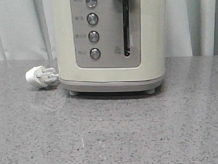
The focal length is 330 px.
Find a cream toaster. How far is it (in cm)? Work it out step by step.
Position in the image: (108, 34)
Endpoints: (55, 37), (164, 37)
Size in the image = 164 − 55 = 109 px
Actual size ≈ 13.9 cm
Depth = focal length × actual size ÷ size in the image = 330 × 13.9 ÷ 109 = 42.1 cm
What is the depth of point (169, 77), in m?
0.537
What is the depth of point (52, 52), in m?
0.673
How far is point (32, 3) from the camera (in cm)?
63.7
